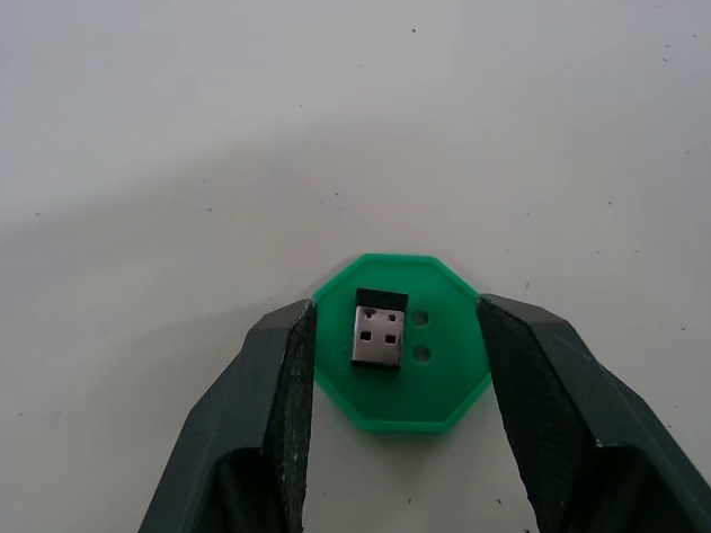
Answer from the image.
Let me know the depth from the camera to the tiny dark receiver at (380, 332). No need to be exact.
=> 11 cm, roughly.
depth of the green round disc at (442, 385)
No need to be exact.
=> 10 cm from the camera.
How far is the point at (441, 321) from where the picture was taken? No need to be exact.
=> 11 cm from the camera.
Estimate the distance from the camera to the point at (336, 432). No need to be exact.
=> Somewhere near 10 cm.
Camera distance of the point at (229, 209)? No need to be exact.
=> I'd say 14 cm.
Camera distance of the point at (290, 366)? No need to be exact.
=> Looks like 7 cm.
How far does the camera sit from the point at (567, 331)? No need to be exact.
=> Estimated at 7 cm.
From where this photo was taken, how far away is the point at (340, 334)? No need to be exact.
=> It's roughly 11 cm from the lens.
